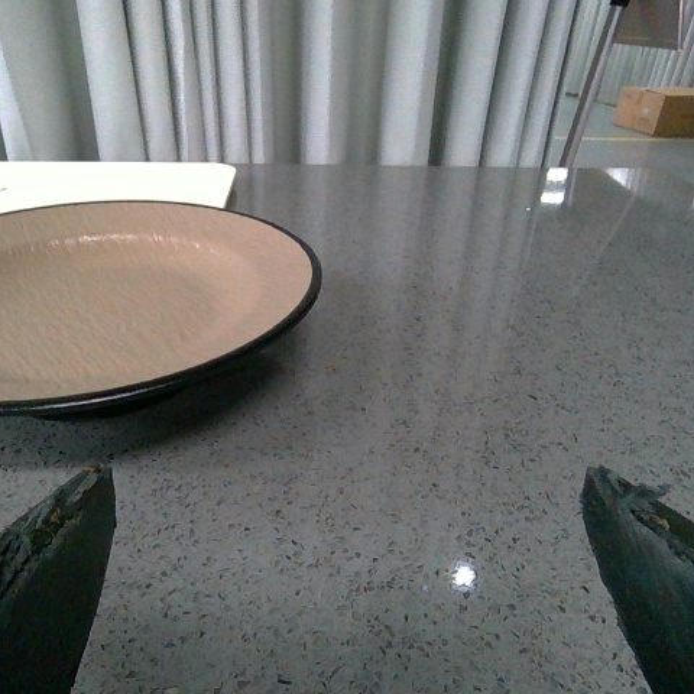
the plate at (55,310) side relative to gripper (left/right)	Left
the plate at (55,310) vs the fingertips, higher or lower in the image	Higher
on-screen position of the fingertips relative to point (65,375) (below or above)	Below
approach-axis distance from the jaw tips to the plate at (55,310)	7.8 in
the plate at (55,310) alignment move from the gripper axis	5.2 in to the left, 2.4 in down
